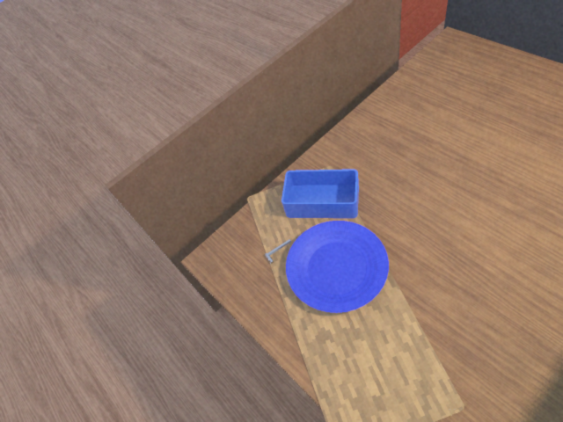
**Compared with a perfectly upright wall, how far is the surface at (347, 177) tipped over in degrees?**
0

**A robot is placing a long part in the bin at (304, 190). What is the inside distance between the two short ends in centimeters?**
17.3

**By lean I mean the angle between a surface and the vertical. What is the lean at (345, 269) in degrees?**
90

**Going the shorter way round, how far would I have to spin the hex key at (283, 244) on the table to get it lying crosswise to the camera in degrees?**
32

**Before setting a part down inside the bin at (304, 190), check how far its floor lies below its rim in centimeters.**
5.7

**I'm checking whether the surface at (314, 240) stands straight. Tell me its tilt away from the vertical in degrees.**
68

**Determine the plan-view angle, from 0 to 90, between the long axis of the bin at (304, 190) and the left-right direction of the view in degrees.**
8

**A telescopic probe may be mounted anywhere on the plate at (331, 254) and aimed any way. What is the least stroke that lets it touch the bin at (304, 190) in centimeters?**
2.1

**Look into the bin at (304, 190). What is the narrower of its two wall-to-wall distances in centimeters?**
9.7

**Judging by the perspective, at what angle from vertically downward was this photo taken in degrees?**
36

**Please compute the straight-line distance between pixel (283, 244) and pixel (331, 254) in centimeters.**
11.9

